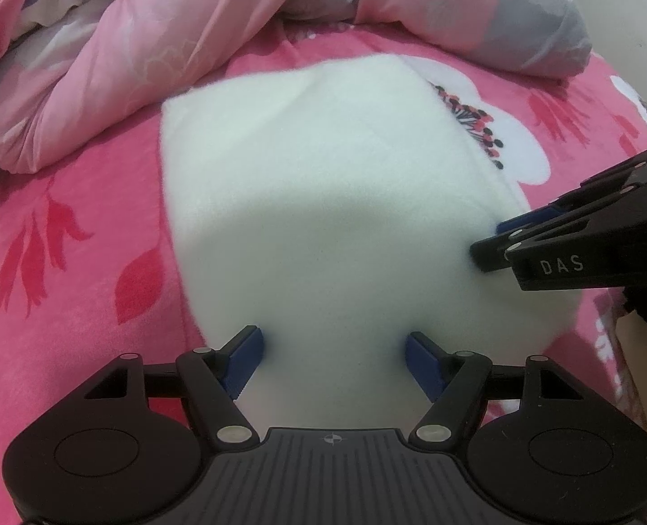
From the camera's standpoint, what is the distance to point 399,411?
0.144m

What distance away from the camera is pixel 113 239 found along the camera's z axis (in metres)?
0.234

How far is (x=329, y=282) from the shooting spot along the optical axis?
6.09 inches

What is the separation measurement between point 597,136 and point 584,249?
38.5 centimetres

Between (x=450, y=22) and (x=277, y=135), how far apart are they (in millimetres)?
276

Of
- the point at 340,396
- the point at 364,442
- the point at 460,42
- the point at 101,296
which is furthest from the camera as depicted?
the point at 460,42

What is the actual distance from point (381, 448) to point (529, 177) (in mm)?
299

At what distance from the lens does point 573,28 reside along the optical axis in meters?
0.228

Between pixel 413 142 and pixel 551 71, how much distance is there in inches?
11.72

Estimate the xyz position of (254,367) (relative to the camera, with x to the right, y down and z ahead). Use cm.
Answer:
(-2.7, 4.1, 12.7)

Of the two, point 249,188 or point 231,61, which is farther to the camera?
point 231,61

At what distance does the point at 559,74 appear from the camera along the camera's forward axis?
300 mm

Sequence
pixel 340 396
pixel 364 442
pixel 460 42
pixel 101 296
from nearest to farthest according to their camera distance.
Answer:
pixel 364 442 < pixel 340 396 < pixel 101 296 < pixel 460 42

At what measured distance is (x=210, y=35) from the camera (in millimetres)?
260

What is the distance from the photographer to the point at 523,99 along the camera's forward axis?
31.5 cm

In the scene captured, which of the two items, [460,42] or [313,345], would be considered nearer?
[313,345]

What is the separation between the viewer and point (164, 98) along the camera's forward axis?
11.53 inches

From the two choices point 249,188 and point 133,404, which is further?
point 249,188

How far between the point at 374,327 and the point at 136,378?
0.103 metres

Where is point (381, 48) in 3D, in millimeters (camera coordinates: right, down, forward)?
(67, -253, 335)

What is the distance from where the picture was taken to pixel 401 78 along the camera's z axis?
0.745ft

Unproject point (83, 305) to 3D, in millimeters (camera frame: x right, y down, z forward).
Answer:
(-186, 33, 210)
